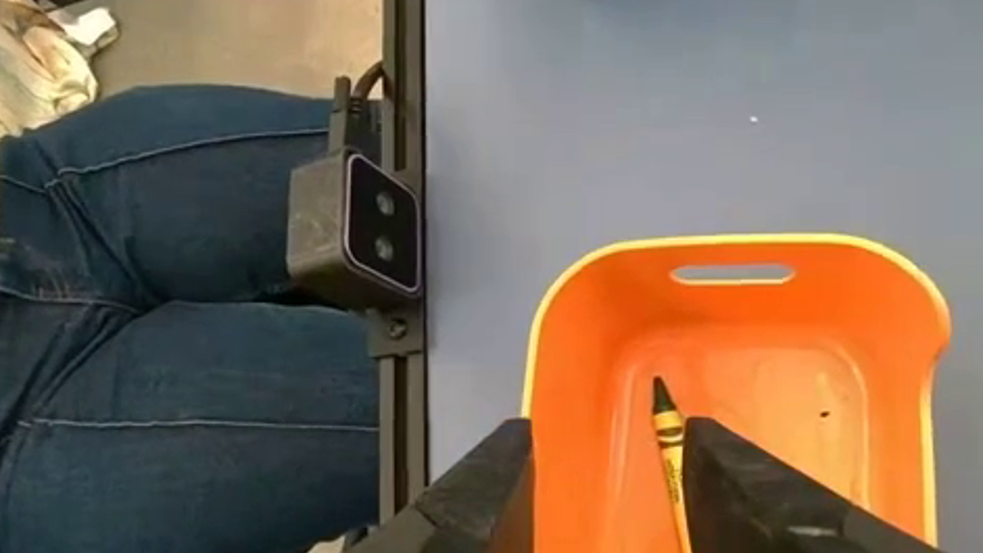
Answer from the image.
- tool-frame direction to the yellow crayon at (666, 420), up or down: down
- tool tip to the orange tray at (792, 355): 13.0cm
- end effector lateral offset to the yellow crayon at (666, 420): right 2.7cm
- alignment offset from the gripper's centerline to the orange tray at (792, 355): right 6.7cm, down 2.6cm
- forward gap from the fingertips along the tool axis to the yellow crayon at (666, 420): 10.4cm
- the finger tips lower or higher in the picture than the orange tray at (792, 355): lower
